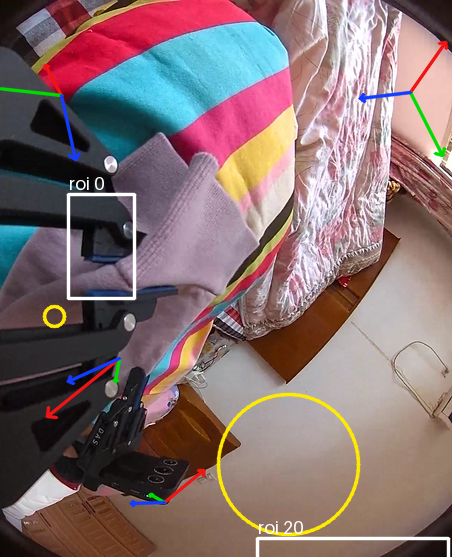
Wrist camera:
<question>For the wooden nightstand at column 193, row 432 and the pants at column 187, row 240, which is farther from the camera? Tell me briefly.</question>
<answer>The wooden nightstand is farther.</answer>
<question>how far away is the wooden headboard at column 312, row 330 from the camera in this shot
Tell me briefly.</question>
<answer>1.44 m, roughly.</answer>
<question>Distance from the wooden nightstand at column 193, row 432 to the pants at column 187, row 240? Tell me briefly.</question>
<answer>Around 1.74 m, point to point.</answer>
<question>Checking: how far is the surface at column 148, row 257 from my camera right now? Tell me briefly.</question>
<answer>It's 0.09 m away.</answer>
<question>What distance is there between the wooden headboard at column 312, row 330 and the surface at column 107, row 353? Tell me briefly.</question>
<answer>Approximately 1.58 m.</answer>
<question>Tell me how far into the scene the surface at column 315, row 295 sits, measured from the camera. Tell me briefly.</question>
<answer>Roughly 1.36 m from the viewpoint.</answer>
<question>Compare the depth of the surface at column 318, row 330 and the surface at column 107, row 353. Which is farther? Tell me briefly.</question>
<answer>The surface at column 318, row 330, it's more distant.</answer>
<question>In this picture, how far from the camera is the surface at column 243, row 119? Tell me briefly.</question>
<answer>About 0.14 m from the camera.</answer>
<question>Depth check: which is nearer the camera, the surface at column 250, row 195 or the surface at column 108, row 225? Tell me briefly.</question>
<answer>Should be the surface at column 108, row 225.</answer>
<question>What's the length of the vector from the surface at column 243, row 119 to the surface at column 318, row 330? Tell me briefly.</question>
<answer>About 1.54 m apart.</answer>
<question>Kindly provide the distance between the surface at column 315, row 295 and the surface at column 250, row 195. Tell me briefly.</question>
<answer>Roughly 1.31 m.</answer>
